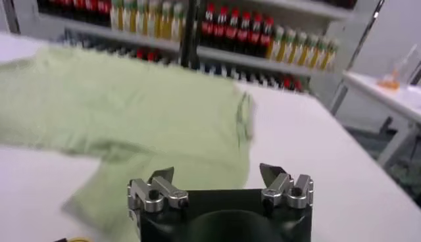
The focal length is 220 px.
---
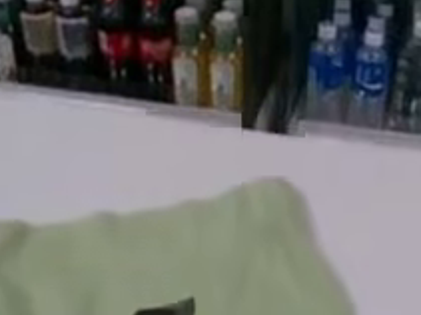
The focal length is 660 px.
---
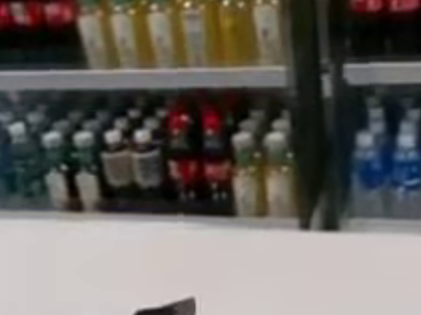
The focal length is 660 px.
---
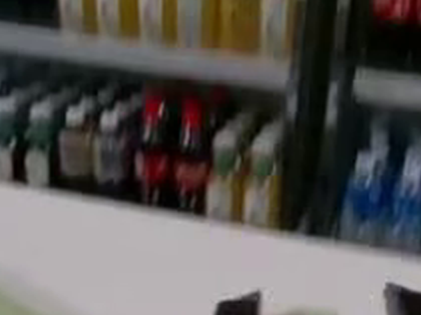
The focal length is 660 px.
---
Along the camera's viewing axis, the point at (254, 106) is 1.35 m out.
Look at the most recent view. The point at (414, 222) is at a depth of 1.10 m.
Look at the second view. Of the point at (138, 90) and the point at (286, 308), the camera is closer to the point at (286, 308).
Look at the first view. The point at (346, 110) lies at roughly 2.22 m from the camera.
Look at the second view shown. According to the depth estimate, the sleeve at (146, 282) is 0.33 m from the camera.
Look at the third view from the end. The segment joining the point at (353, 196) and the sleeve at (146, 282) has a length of 0.13 m.
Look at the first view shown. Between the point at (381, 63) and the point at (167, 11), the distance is 1.97 m.
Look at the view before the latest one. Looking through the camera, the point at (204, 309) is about 0.50 m away.
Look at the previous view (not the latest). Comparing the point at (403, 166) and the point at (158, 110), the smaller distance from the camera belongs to the point at (403, 166).
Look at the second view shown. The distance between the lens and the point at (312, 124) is 1.20 m.
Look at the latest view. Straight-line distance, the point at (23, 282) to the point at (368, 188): 0.84 m.
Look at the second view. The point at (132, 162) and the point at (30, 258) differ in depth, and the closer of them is the point at (30, 258).
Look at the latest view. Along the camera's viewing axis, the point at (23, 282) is 0.35 m out.
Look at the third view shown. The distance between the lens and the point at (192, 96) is 1.54 m.
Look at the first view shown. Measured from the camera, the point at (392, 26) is 1.81 m away.
